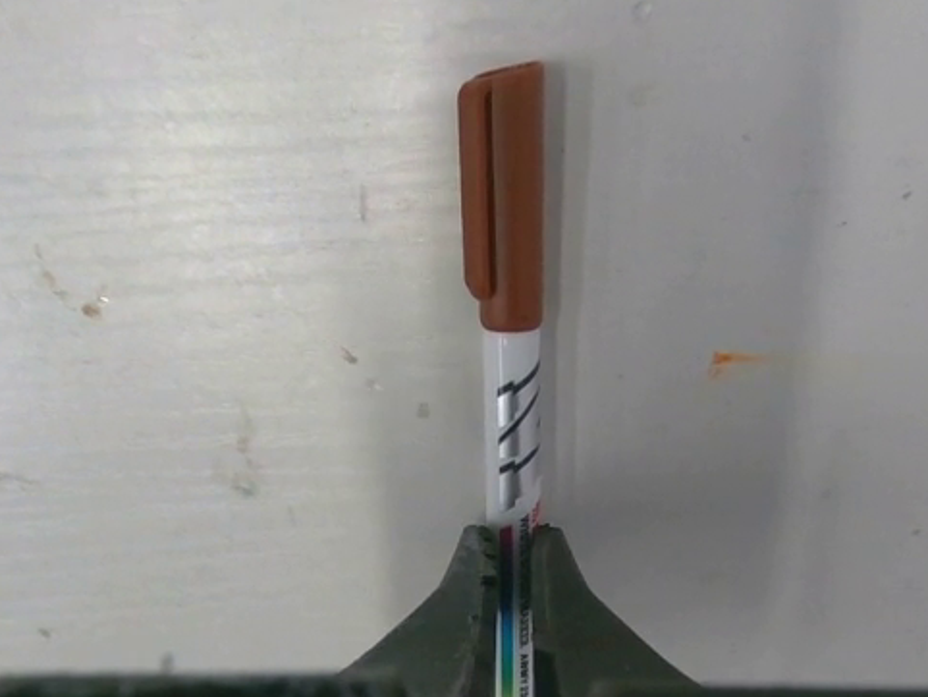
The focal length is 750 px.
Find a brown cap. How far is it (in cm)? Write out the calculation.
Location: (504, 101)
Edge pixels: (500, 70), (500, 331)
Size in the image = 331 − 70 = 261 px
Real size ≈ 4.0 cm
Depth = focal length × real size ÷ size in the image = 750 × 4.0 ÷ 261 = 11.5 cm
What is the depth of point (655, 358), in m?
0.137
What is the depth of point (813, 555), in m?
0.152
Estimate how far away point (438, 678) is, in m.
0.077
